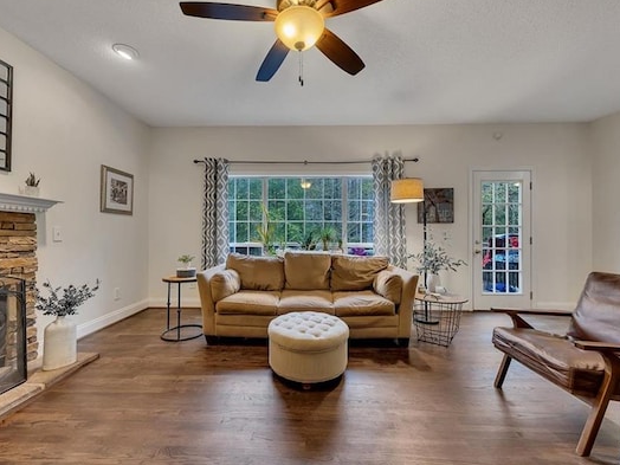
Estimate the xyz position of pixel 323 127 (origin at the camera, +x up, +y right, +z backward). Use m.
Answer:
(1.56, 0.20, -4.43)

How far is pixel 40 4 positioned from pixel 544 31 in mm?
3657

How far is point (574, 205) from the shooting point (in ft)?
14.3

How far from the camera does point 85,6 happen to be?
201 centimetres

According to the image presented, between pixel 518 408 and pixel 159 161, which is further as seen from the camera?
pixel 159 161

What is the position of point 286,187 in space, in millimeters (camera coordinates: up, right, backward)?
(688, -356, -4562)

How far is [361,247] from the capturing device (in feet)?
14.8

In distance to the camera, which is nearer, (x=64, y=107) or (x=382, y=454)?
(x=382, y=454)

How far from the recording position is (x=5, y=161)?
2286 millimetres

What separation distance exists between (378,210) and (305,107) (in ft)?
5.63

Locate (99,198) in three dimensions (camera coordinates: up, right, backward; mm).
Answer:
(396, -2413, -3380)

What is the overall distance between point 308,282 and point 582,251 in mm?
3932

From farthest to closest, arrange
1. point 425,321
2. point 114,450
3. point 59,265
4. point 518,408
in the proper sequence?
point 425,321 → point 59,265 → point 518,408 → point 114,450

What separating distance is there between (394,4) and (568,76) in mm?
2225

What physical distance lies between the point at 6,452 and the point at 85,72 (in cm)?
312

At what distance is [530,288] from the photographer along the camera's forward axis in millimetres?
4376

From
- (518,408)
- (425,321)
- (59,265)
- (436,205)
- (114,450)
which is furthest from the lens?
(436,205)

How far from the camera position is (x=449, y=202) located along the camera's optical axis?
4368 mm

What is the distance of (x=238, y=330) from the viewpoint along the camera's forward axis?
2.98 metres

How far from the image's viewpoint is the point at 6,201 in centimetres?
215

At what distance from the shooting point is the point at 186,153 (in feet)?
14.6

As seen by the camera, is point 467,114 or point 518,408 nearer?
point 518,408

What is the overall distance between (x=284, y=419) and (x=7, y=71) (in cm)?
331
